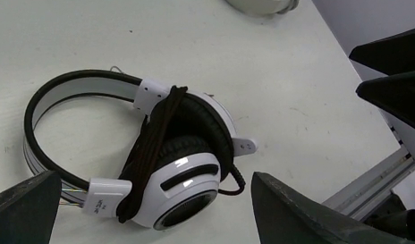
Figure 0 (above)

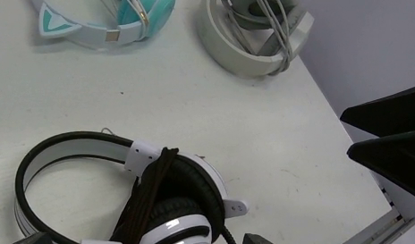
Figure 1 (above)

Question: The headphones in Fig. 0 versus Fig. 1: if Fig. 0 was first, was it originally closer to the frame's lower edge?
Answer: no

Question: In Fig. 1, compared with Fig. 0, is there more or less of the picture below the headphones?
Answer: less

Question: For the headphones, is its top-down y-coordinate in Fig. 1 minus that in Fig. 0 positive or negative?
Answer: positive

